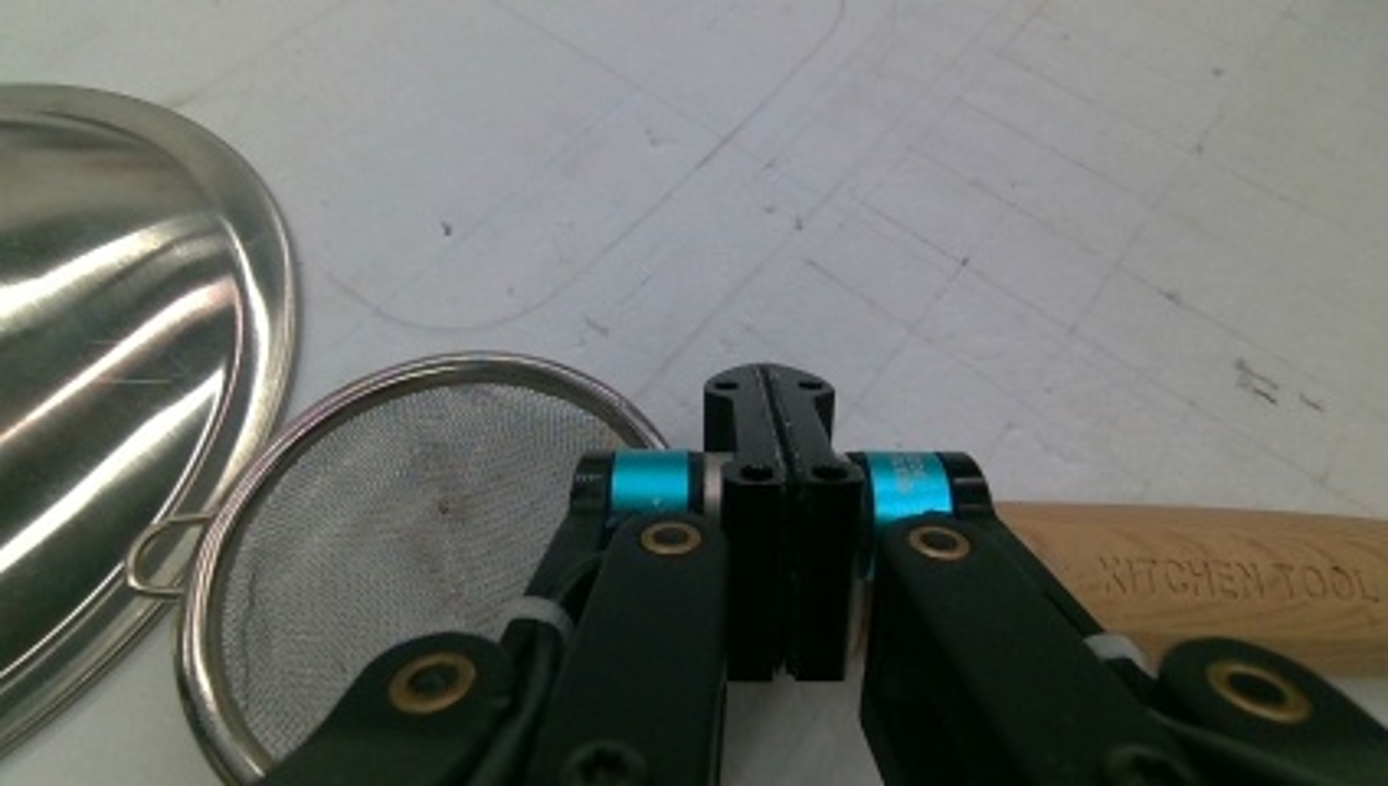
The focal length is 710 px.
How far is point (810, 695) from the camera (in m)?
0.106
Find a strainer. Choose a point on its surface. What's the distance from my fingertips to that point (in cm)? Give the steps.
Where the fingertips would meet: pixel (755, 440), depth: about 11.4 cm
Strainer: pixel (410, 542), depth: about 11.4 cm
Ahead = object depth - fingertip depth = 11.4 - 11.4 = 0.0 cm
Right of the fingertips: about -5.5 cm
Down from the fingertips: about 1.6 cm
Total distance = sqrt(ahead^2 + right^2 + down^2) = sqrt(0.0^2 + (-5.5)^2 + 1.6^2) = 5.7 cm
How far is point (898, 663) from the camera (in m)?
0.065
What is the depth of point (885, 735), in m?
0.070
